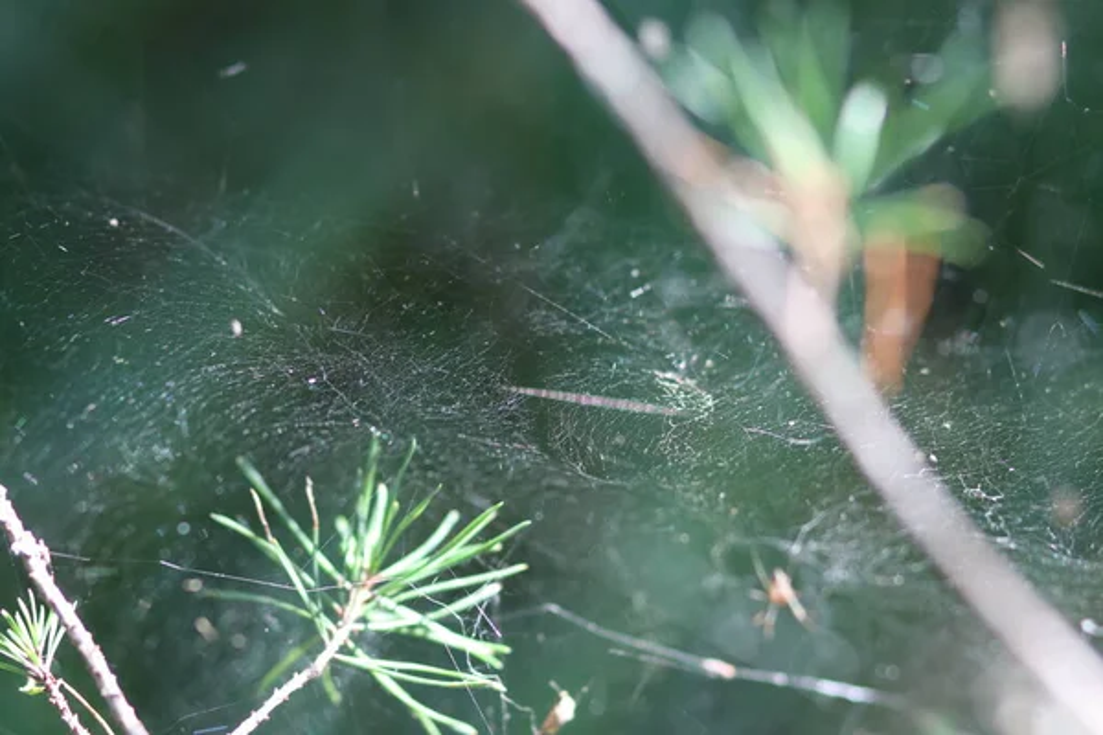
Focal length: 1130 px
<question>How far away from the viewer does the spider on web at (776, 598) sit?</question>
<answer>Seen from the camera, the spider on web at (776, 598) lies at a depth of 13.9 centimetres.</answer>
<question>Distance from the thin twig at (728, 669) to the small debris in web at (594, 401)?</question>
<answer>The small debris in web at (594, 401) and the thin twig at (728, 669) sit about 4.6 centimetres from each other.</answer>
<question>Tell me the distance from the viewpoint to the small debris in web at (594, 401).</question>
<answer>The estimated depth of the small debris in web at (594, 401) from the camera is 14.3 centimetres.</answer>
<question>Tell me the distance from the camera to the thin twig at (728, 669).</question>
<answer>From the viewpoint of this photo, the thin twig at (728, 669) is 16.0 centimetres away.</answer>
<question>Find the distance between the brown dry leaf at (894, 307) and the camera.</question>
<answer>The estimated depth of the brown dry leaf at (894, 307) from the camera is 16.3 centimetres.</answer>
